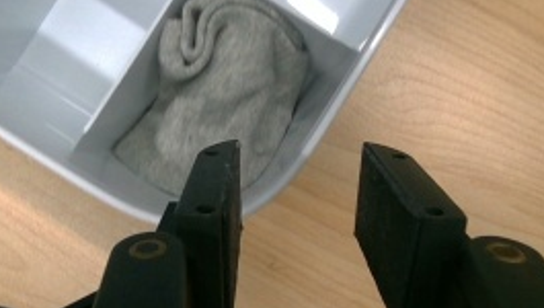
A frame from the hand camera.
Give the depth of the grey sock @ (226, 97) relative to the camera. 160 mm.
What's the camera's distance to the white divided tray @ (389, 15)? 128 mm.
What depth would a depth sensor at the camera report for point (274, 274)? 198 mm.
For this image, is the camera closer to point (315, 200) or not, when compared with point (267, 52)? No.
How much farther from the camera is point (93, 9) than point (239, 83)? 42 mm.
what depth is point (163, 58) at 155 mm.
